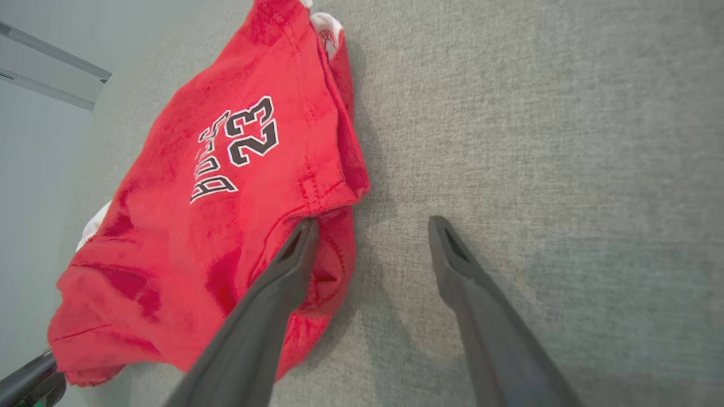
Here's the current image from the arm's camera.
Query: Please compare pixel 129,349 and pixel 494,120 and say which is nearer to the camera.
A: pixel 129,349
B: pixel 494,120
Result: B
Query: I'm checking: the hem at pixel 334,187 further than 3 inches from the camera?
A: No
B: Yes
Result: B
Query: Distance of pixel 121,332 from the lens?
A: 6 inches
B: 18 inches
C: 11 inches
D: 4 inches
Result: A
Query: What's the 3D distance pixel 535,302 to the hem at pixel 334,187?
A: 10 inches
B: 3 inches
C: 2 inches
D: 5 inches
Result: B
